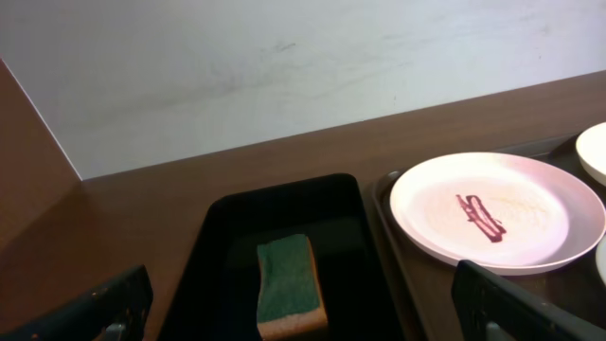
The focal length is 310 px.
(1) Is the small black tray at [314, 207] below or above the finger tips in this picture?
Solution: Above
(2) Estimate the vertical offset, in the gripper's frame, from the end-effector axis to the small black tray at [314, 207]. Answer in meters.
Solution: 0.143 m down
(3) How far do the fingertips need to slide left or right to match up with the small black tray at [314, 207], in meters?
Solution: 0.014 m right
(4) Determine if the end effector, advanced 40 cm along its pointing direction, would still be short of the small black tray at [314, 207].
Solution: No
